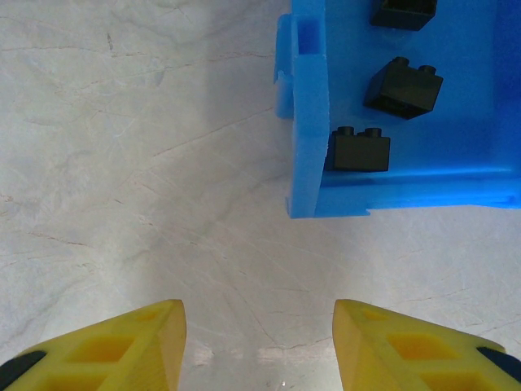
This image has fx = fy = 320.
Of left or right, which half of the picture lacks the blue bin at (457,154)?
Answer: left
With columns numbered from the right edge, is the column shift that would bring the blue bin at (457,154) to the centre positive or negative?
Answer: positive
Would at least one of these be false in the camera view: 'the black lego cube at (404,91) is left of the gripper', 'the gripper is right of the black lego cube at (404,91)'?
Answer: yes
